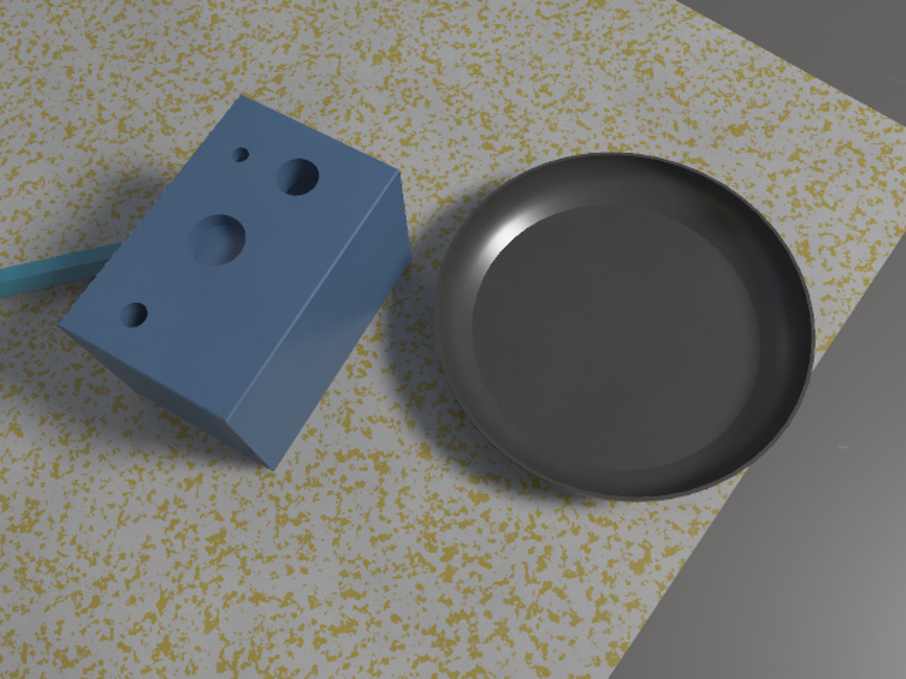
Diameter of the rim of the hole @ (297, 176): 1.2 centimeters
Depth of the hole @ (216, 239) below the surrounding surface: 0.6 centimeters
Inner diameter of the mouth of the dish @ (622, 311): 11.0 centimeters
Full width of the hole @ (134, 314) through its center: 0.7 centimeters
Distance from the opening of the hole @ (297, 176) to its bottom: 1.1 centimeters
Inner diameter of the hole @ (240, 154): 0.5 centimeters
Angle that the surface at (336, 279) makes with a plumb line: 0°
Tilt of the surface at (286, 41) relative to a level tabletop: 0°
